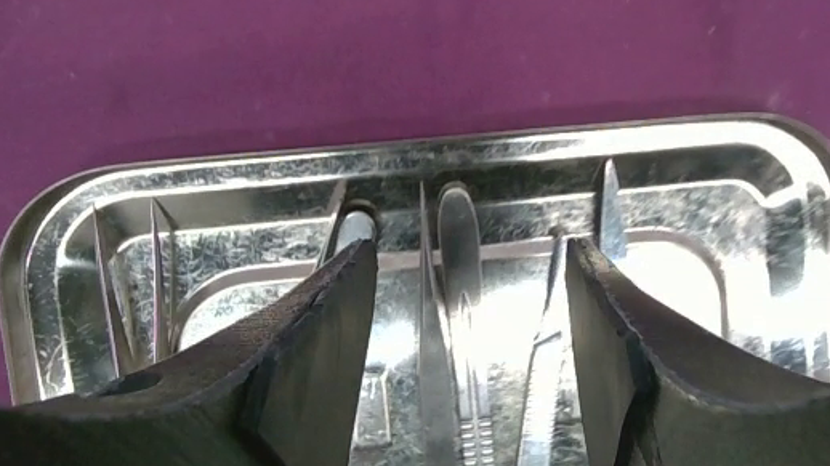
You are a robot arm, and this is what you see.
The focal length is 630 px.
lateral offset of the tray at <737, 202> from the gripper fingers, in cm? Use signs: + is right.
+8.1
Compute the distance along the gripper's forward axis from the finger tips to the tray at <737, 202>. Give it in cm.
3.7
